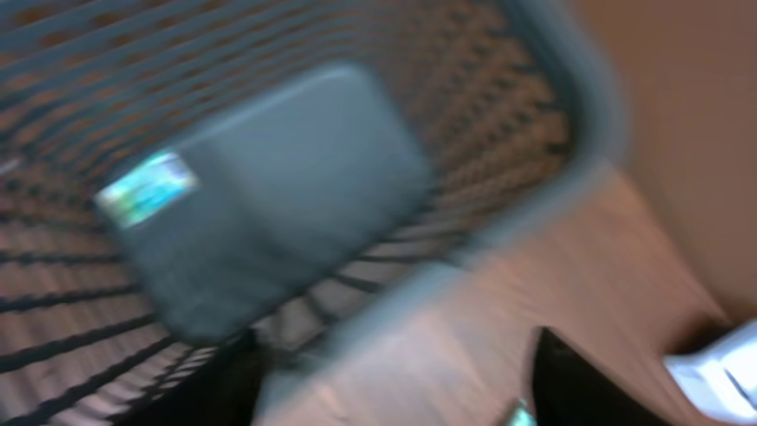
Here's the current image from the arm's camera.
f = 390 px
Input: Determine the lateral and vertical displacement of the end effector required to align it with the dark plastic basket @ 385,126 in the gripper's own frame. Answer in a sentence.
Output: You'd move 0.6 centimeters to the right and 4.5 centimeters down.
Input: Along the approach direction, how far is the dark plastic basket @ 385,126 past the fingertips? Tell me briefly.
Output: About 43.0 centimeters, forward only.
